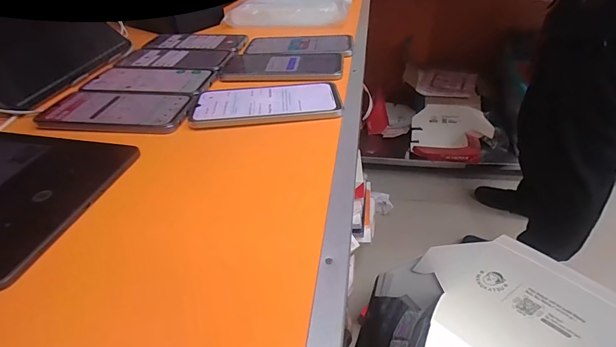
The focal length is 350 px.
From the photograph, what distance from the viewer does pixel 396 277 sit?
499 mm

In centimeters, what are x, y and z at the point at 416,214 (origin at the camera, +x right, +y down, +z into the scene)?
(45.5, 17.2, 146.1)

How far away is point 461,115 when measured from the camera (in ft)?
5.01

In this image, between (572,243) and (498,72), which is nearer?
(572,243)

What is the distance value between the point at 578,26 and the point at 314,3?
1.785 ft

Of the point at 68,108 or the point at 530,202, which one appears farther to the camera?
the point at 530,202

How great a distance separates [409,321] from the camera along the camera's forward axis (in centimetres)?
50.7

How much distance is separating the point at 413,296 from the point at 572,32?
0.66 meters

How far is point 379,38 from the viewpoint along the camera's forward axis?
1765 millimetres

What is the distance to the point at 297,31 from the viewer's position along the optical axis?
608 mm

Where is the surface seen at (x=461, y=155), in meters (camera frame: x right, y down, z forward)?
(0.661, -0.075, 1.505)

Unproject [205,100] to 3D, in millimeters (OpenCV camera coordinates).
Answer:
(-121, -86, 414)

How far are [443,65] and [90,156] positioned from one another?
1889mm

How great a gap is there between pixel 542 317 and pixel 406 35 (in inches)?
67.53

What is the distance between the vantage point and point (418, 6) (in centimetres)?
175.5

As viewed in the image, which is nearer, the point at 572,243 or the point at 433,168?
the point at 572,243

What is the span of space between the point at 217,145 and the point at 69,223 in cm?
14.7

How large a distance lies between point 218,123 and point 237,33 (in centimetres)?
32.6

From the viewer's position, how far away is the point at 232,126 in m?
0.38

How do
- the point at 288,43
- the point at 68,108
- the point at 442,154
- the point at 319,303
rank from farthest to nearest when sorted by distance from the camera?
1. the point at 442,154
2. the point at 288,43
3. the point at 68,108
4. the point at 319,303

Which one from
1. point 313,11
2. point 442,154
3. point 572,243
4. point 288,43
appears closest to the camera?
point 288,43

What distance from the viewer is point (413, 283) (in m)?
0.49

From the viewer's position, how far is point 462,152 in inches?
58.92
